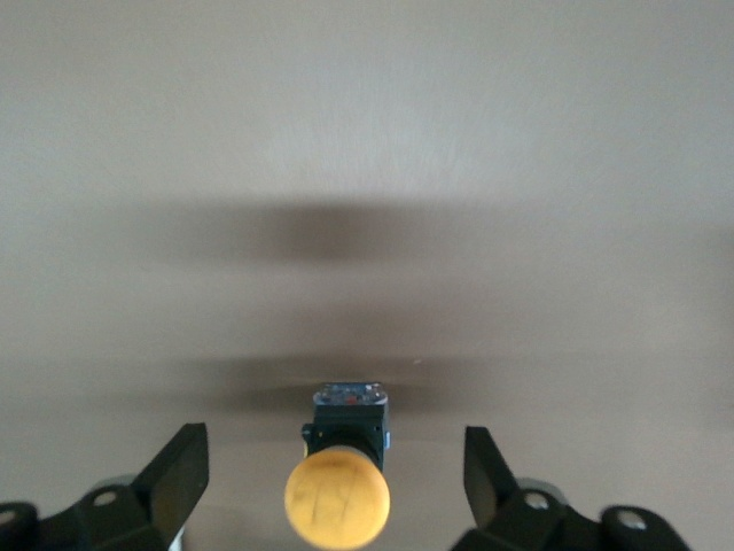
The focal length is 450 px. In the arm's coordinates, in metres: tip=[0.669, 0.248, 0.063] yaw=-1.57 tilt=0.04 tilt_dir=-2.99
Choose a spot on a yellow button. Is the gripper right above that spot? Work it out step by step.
Yellow button: pixel (338, 493)
Where the gripper would land: (340, 438)
Offset right in the image: about -0.001 m
Offset up in the image: about -0.014 m
Image right, in the arm's axes = (cos(yaw), sin(yaw)) = (cos(-1.57), sin(-1.57)) = (0.001, -1.000)
Image up, in the arm's axes = (-sin(yaw), cos(yaw)) = (1.000, 0.001)
Move = offset right * image right + offset up * image up = -0.001 * (0.001, -1.000) + (-0.014) * (1.000, 0.001) = (-0.014, 0.001) m
Goal = tip + move = (0.669, 0.248) + (-0.014, 0.001) = (0.655, 0.249) m
Length of the move = sqrt((-0.014)^2 + 0.001^2) = 0.014 m
Lined up (within 0.02 m)? 0.014 < 0.02, so yes
